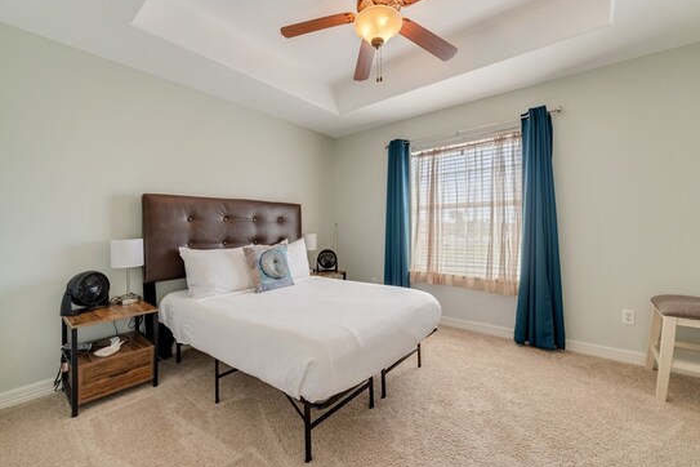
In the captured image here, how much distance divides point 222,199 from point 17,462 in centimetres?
215

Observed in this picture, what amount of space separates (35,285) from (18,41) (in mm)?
1656

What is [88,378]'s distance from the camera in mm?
1947

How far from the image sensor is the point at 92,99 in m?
2.35

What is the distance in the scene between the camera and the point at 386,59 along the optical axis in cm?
304

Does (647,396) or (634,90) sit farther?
(634,90)

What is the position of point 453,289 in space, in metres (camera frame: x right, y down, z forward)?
(1.19, 0.64, 3.53)

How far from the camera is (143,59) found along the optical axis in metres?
2.45

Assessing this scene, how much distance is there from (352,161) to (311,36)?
1904 mm

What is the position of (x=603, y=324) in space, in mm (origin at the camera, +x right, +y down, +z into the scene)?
(2198, 786, 2661)

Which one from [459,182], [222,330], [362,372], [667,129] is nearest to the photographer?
[362,372]

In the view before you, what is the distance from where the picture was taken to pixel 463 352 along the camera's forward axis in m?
2.79

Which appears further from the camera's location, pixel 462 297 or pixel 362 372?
pixel 462 297

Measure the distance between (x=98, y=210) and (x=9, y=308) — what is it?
82cm

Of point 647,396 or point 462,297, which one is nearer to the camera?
point 647,396

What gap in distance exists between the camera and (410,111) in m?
3.53

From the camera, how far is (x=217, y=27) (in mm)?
2440

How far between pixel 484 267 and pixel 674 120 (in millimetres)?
1870

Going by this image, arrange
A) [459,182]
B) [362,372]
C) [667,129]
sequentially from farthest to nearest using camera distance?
1. [459,182]
2. [667,129]
3. [362,372]

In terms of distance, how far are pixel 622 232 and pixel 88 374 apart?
13.4ft

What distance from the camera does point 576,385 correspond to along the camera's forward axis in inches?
87.5

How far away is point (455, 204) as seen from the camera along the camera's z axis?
3.45 meters

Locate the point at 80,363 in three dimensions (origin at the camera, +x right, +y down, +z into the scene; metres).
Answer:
(-1.71, 0.82, 1.95)
